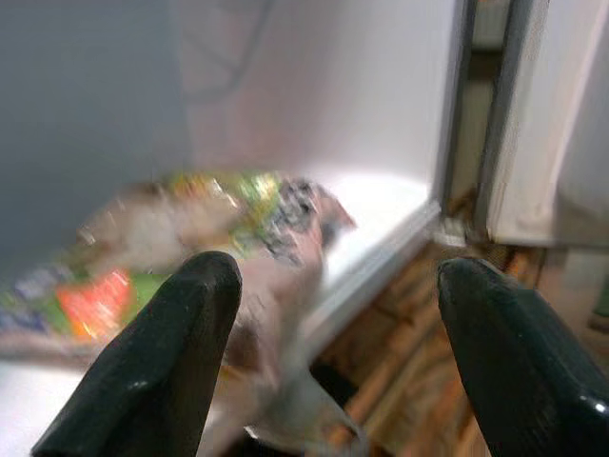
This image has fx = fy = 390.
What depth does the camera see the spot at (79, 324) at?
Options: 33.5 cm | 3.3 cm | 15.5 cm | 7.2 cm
15.5 cm
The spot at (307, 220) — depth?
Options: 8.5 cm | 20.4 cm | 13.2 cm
20.4 cm
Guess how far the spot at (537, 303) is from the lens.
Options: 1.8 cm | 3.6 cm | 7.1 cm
7.1 cm
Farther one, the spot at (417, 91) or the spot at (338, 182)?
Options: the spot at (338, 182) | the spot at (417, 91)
the spot at (338, 182)
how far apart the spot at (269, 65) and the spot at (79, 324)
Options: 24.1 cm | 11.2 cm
24.1 cm
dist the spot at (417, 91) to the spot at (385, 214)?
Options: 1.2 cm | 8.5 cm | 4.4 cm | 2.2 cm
8.5 cm
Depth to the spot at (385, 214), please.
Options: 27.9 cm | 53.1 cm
27.9 cm
